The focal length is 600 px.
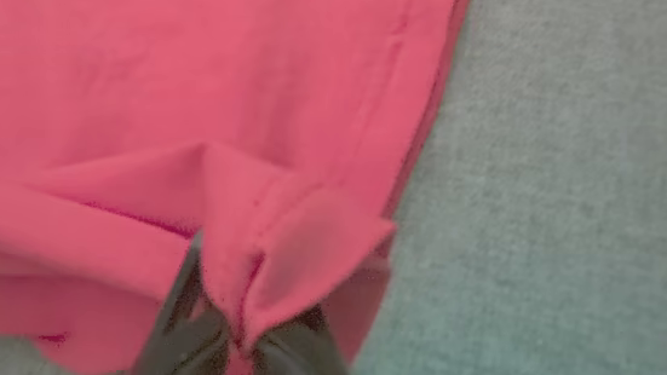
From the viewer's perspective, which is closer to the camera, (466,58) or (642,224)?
(642,224)

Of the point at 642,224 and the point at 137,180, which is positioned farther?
the point at 642,224

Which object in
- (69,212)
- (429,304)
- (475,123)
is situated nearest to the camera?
(69,212)

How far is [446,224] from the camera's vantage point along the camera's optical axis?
0.485ft

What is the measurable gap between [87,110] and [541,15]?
13.0 centimetres

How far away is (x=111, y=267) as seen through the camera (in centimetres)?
11.3

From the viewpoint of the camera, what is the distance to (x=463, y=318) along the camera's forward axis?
138 mm

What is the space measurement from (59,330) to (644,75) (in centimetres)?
16.1

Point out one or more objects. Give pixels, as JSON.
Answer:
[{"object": "fabric", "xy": [292, 234]}]

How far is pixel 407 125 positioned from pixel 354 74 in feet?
0.072

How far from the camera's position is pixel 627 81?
16.6 cm

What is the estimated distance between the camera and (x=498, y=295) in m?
0.140

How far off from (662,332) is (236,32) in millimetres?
129

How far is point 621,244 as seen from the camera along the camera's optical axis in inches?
5.72

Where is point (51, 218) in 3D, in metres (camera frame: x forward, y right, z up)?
(0.118, -0.059, -0.006)

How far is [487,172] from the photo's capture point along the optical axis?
0.506 feet

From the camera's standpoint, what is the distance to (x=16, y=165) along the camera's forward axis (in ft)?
0.506

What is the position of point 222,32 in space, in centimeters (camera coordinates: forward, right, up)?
(17.4, -3.3, 4.6)
